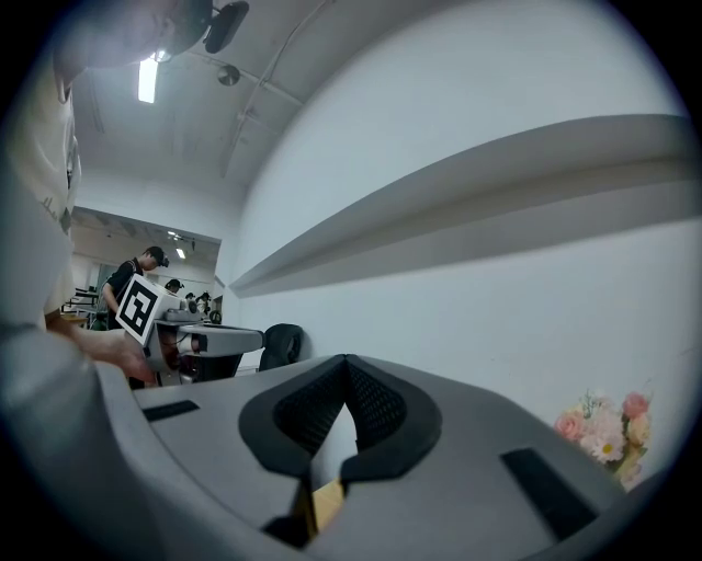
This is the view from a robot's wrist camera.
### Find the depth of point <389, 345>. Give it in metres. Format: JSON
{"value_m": 0.448}

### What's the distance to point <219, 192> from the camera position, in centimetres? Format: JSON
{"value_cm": 211.9}

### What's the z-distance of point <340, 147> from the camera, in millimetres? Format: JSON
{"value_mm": 509}

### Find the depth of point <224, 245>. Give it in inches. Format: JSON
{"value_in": 82.6}

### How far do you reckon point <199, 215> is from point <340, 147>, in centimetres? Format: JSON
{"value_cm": 263.8}

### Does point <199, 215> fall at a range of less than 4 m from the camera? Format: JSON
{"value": true}

